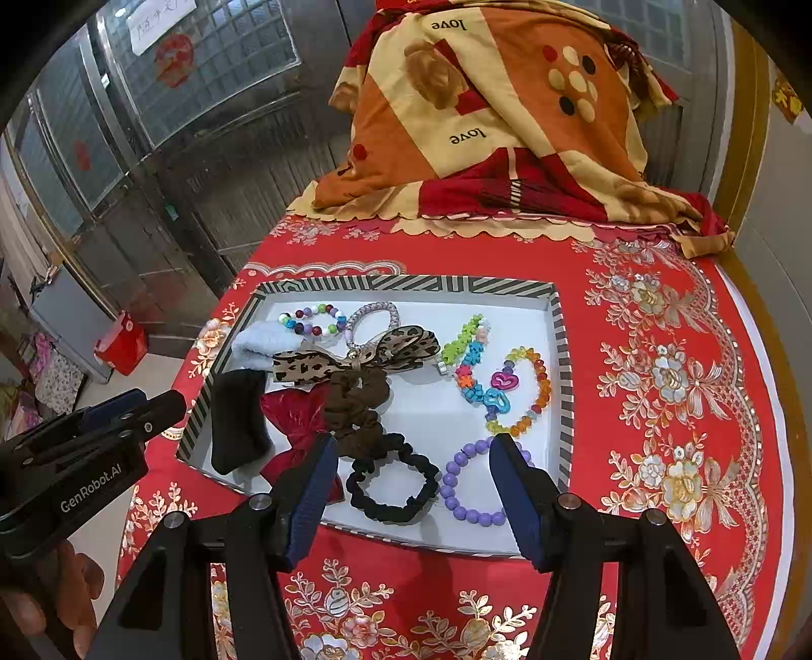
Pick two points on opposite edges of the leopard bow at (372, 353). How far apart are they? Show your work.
Physical size ~ 13.7 cm
Edge pixels: (273, 370), (438, 343)
Apparent size = sqrt((438 - 273)**2 + (370 - 343)**2) = 167 px
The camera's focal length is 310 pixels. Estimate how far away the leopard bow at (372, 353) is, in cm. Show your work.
Depth = focal length * physical size / apparent size = 310 * 13.7 / 167 = 25.4 cm
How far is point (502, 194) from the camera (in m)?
0.380
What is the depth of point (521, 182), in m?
0.392
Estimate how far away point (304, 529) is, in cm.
7.2
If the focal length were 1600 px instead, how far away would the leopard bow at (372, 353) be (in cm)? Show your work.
Depth = focal length * physical size / apparent size = 1600 * 13.7 / 167 = 131.3 cm
